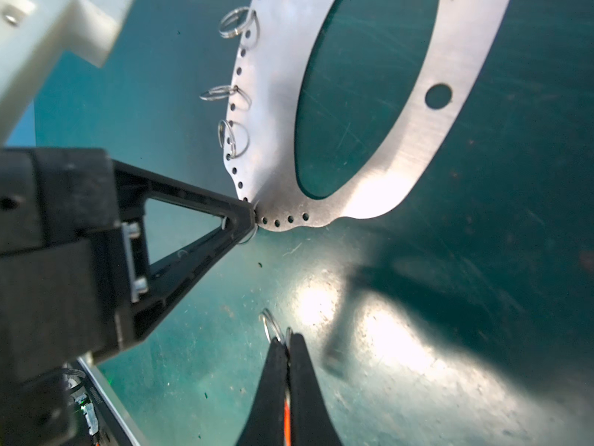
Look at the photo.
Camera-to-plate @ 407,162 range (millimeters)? 104
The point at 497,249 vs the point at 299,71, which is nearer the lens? point at 497,249
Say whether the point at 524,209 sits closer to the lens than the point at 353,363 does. yes
